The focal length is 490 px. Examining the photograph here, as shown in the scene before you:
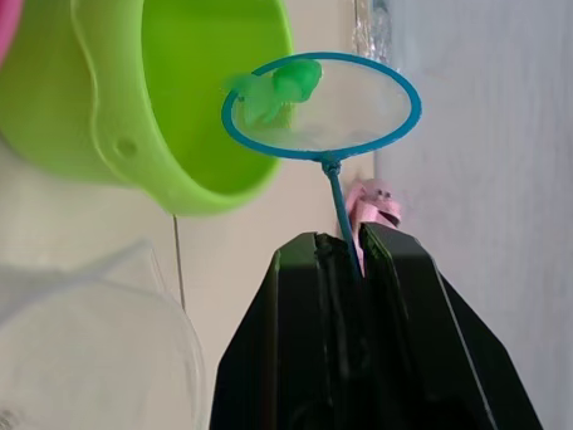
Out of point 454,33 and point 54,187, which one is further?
point 454,33

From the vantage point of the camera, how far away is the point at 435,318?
64mm

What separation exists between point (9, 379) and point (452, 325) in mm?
233

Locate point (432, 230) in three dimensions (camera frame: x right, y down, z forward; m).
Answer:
(0.199, 0.021, 0.659)

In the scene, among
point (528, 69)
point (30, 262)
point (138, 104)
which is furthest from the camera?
point (528, 69)

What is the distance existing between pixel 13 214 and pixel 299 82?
5.59 inches

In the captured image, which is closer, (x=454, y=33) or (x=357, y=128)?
(x=357, y=128)

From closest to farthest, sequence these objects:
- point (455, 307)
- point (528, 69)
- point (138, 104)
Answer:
point (455, 307)
point (138, 104)
point (528, 69)

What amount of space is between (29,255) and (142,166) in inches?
3.90

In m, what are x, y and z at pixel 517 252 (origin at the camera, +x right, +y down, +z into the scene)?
(0.298, 0.048, 0.619)

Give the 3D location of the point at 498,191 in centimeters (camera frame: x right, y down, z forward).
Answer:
(27.0, -3.0, 61.2)

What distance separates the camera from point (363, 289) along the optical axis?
0.250 ft

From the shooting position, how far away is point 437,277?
7.0 centimetres

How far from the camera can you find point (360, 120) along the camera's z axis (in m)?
0.18

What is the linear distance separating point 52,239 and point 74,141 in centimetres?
7.3

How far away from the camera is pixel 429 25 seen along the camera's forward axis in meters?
0.60

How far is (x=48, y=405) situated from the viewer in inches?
9.87

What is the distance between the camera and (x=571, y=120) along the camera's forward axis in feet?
1.83

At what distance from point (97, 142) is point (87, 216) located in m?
0.10

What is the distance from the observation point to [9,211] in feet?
0.74

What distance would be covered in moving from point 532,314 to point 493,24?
0.37m

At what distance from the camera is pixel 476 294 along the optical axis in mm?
653

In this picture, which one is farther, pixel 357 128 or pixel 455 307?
pixel 357 128
